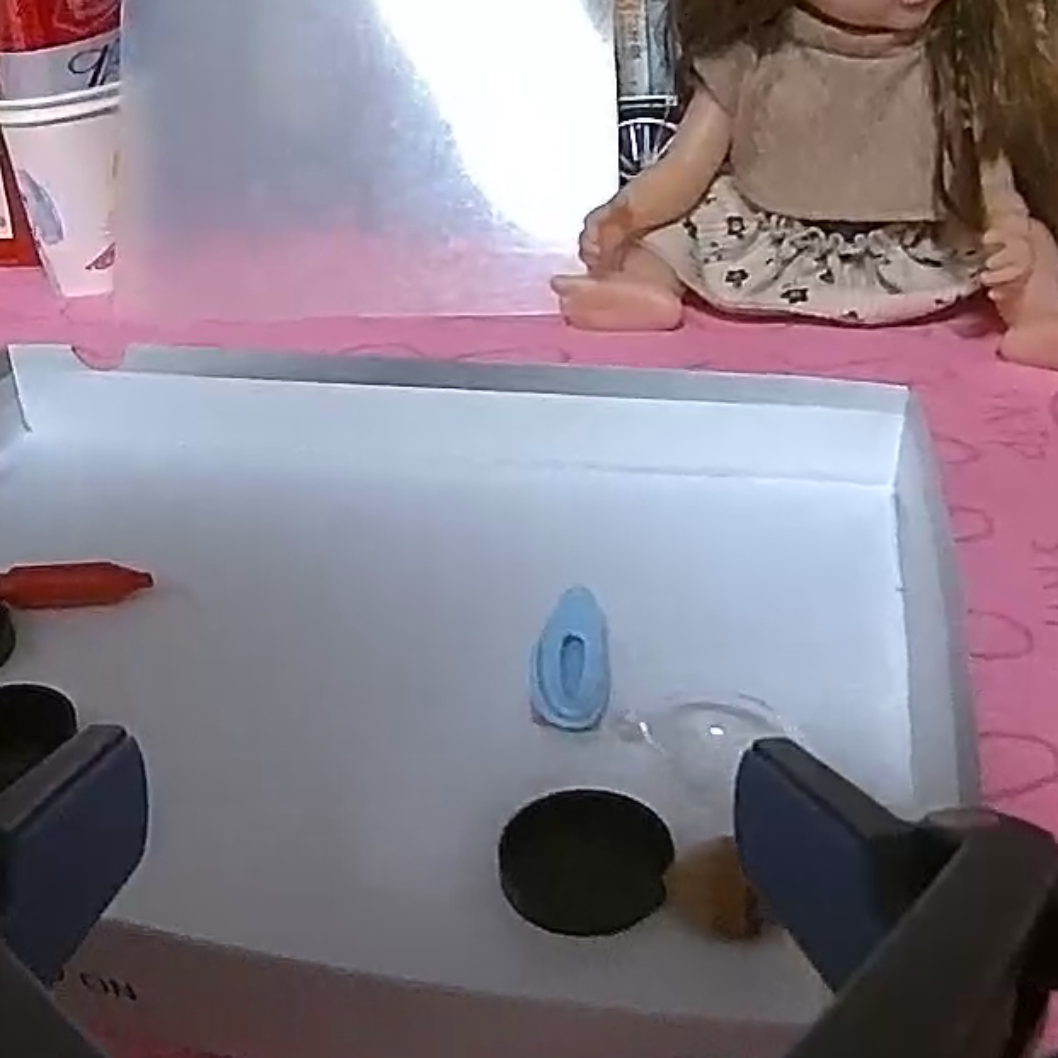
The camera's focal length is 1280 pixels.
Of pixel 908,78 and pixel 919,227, pixel 919,227 is lower.
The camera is 18.1 centimeters above the table.
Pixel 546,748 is 0.0 centimeters above the table.
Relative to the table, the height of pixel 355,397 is 2.2 centimeters.
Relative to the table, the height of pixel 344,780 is 0.0 centimeters.
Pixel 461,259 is 1.6 centimeters above the table.
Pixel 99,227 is 3.1 centimeters above the table.
